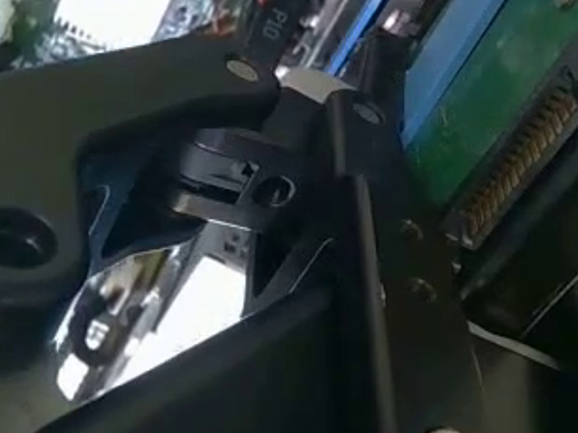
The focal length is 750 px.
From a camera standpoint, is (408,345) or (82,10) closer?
(408,345)

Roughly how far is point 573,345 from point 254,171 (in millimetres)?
50

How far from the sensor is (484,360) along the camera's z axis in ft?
0.308

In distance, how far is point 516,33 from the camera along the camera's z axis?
107 mm

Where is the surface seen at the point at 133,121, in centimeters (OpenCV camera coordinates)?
(-1.9, -1.2, 9.4)

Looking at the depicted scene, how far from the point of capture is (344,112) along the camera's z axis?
11.5 cm

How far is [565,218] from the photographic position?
98mm

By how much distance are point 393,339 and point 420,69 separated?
6.9 cm

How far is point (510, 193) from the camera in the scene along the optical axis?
0.101m

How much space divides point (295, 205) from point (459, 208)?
0.96 inches

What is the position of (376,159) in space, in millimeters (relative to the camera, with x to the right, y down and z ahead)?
(13, -8, 107)

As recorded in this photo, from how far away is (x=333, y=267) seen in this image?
93 mm

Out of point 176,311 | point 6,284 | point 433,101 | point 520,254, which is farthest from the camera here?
point 176,311

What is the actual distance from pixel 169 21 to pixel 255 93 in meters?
0.276

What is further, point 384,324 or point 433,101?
point 433,101

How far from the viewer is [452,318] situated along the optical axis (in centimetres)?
8.4

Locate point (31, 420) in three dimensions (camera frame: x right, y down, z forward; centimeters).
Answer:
(-2.3, 1.8, 7.4)

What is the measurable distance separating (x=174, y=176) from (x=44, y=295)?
1.56 inches

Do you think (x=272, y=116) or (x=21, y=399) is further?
(x=272, y=116)

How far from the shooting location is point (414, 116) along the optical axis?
0.411ft

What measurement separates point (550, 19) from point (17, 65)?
35.5 centimetres

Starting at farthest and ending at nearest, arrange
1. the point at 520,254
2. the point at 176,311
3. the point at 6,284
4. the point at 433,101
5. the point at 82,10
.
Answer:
the point at 82,10
the point at 176,311
the point at 433,101
the point at 520,254
the point at 6,284

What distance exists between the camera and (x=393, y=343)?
77mm
